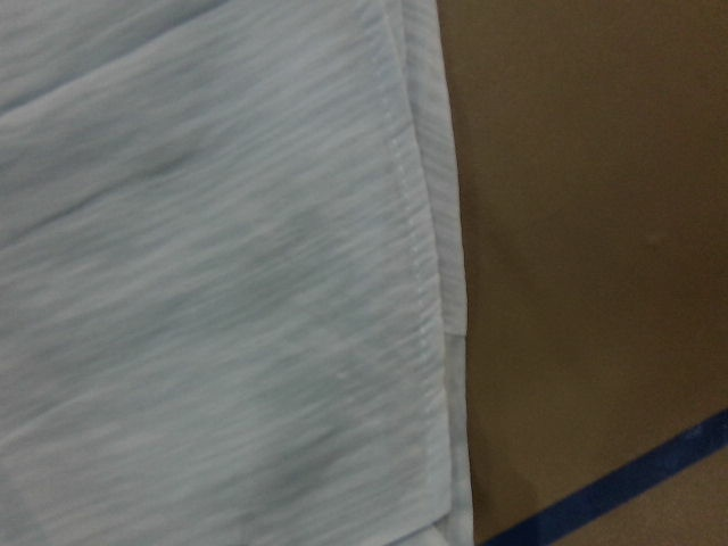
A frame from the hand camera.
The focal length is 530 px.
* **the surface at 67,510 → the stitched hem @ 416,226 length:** 12.2 cm
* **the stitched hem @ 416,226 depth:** 14.7 cm
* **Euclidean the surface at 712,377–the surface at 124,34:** 19.3 cm
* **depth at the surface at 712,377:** 15.3 cm
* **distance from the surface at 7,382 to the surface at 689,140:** 20.3 cm
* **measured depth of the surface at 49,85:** 14.1 cm
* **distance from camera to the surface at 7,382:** 14.0 cm
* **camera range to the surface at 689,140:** 15.3 cm
